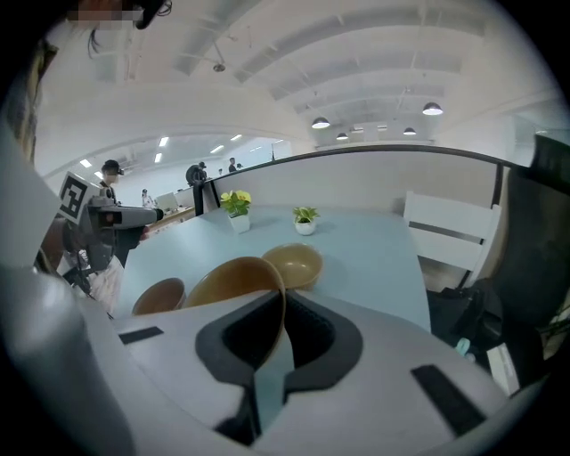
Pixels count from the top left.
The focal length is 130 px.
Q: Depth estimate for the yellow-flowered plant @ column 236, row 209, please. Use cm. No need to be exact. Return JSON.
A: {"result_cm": 44}
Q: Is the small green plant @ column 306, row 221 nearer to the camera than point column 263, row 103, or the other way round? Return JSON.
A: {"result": "small green plant @ column 306, row 221"}
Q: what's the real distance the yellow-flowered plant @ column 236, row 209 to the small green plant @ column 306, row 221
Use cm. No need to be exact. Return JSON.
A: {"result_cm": 24}
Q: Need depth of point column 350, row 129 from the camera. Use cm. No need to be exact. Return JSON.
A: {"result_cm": 418}
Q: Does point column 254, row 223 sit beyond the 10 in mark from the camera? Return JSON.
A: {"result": true}
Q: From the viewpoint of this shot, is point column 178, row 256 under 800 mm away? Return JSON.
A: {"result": true}
